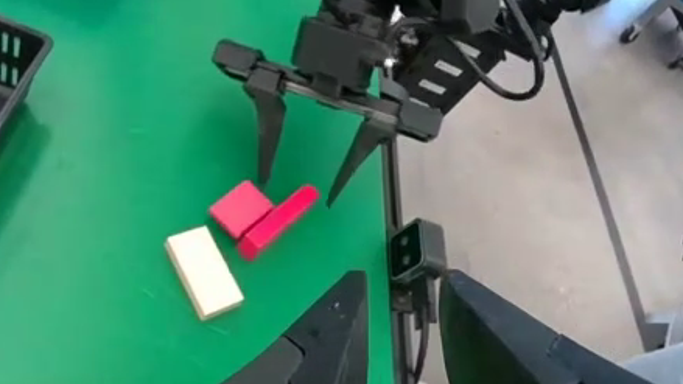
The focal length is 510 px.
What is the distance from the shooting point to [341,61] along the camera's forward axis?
13.55 inches

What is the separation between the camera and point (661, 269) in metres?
1.992

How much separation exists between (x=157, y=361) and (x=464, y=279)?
26.5 centimetres

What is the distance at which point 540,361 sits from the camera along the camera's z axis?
6.3cm

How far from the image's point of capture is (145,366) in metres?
0.302

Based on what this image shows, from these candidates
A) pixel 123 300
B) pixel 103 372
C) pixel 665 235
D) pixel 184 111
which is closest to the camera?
pixel 103 372

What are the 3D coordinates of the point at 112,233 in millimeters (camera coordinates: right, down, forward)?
(-152, 28, 337)

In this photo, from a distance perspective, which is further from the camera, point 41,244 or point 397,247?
point 397,247

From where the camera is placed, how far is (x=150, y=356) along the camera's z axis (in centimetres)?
30.6

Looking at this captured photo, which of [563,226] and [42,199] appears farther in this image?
[563,226]

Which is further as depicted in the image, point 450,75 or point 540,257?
point 540,257

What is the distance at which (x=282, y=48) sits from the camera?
51.7 centimetres

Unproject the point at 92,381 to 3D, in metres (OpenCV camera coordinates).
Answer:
(-0.142, 0.108, 0.286)

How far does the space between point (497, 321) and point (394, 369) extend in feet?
1.035

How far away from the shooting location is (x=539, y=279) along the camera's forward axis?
1.641m

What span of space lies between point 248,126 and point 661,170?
8.603 feet

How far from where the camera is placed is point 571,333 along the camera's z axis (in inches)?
62.06

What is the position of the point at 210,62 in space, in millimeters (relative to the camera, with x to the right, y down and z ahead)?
(-117, -116, 462)

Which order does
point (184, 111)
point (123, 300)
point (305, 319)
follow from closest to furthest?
point (305, 319) < point (123, 300) < point (184, 111)

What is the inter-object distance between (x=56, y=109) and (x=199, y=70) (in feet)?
0.407

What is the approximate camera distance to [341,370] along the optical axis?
63mm

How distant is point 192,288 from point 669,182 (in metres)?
2.717

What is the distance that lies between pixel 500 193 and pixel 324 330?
1810 mm
